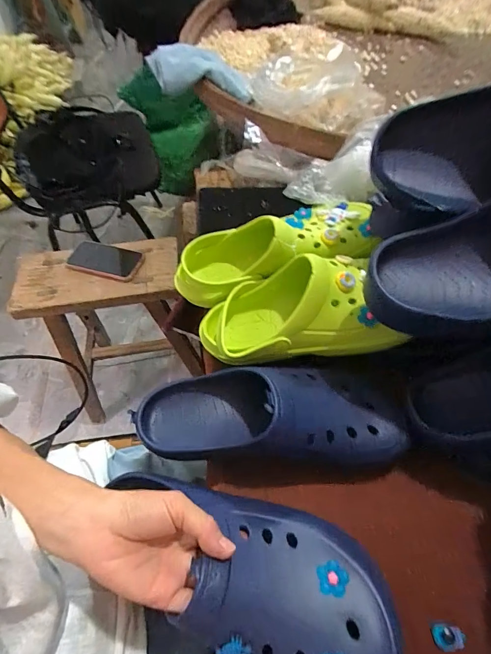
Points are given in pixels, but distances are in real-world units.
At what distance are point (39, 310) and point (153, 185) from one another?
658mm

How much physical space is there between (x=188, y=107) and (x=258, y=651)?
1.899m

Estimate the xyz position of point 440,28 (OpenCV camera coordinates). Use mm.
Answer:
(519, -796, 926)

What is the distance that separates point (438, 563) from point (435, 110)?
44.9cm

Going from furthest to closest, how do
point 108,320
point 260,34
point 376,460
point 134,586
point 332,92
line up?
1. point 108,320
2. point 260,34
3. point 332,92
4. point 376,460
5. point 134,586

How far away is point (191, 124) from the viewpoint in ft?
5.261

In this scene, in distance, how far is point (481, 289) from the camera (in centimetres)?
30.3

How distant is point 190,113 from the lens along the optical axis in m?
1.666

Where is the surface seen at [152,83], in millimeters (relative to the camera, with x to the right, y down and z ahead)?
(-443, -1169, 1664)

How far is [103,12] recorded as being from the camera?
191.2 cm

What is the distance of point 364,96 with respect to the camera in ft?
2.145

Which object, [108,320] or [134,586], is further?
[108,320]

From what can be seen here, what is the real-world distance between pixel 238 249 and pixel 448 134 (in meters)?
0.277

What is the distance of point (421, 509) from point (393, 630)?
0.150 m

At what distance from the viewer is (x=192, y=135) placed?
5.271 feet

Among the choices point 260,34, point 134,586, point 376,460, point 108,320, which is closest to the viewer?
point 134,586

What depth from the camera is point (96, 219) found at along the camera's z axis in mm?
1022

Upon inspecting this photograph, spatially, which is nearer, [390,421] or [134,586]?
[134,586]

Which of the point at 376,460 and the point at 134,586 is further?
the point at 376,460

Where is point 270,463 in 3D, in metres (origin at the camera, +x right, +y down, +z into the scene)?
(0.027, 0.147, 0.374)

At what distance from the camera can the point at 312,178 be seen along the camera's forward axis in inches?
19.48

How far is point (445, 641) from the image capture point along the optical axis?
30.6cm

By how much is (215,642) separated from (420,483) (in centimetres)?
26.1
